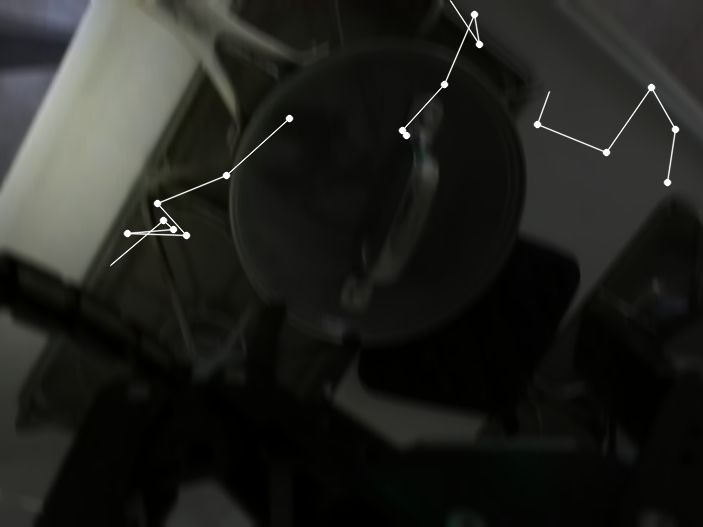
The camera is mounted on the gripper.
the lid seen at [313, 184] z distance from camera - 290 mm
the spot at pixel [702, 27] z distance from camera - 1414 mm
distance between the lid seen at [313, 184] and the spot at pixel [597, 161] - 283 mm
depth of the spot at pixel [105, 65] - 341 mm
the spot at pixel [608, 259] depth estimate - 499 mm
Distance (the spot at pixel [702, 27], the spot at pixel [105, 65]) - 1577 mm
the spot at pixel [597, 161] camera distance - 457 mm
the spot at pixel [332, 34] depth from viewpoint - 345 mm
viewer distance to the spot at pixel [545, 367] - 535 mm
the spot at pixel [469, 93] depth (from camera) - 289 mm
